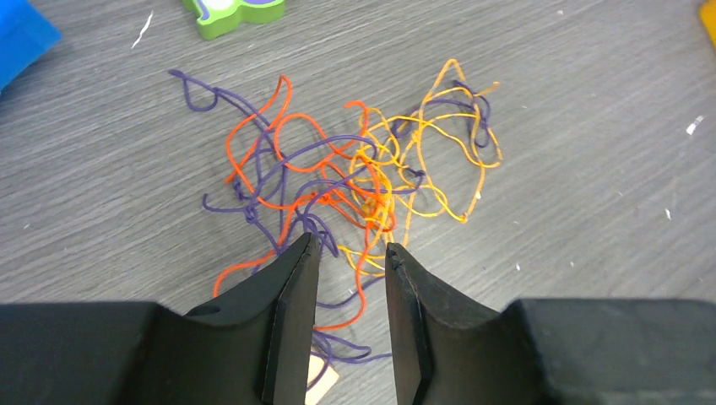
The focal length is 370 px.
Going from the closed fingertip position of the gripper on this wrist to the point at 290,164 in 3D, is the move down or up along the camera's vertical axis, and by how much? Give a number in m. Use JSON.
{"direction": "up", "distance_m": 0.043}

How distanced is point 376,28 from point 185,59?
0.418 ft

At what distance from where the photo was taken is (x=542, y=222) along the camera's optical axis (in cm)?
27.7

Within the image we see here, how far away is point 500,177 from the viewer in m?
0.27

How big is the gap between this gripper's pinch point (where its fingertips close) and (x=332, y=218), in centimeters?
8.8

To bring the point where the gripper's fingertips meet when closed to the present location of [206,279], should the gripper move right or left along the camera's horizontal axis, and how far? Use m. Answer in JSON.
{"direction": "left", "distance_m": 0.086}

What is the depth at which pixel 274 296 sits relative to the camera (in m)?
0.08

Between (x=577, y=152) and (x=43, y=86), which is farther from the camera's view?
(x=577, y=152)

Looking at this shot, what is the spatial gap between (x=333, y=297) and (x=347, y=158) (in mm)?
91

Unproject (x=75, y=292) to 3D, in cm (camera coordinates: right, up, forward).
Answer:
(-15.4, -4.8, 19.6)

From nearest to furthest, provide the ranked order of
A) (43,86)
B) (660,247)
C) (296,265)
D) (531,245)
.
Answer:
1. (296,265)
2. (43,86)
3. (531,245)
4. (660,247)

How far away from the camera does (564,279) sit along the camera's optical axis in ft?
0.91

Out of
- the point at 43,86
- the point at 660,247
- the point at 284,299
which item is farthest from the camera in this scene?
the point at 660,247

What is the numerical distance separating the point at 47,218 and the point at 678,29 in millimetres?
509

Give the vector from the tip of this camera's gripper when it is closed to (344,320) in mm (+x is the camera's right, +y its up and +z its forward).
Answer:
(-6, -56, 84)

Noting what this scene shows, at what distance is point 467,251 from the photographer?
0.850ft

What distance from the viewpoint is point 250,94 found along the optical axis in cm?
22.8

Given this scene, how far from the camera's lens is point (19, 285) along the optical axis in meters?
0.19

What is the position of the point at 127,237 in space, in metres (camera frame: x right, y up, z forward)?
(-0.130, -0.019, 0.205)

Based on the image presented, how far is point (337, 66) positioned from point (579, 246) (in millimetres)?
230

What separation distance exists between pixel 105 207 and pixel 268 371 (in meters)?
0.19

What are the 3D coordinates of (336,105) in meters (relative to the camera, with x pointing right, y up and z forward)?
(-0.014, 0.065, 0.242)

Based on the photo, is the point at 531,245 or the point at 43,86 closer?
the point at 43,86

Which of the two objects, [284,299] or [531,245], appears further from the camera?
[531,245]

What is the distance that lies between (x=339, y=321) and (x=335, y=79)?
159 millimetres

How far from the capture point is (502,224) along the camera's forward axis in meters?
0.27

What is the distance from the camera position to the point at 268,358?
0.06 meters
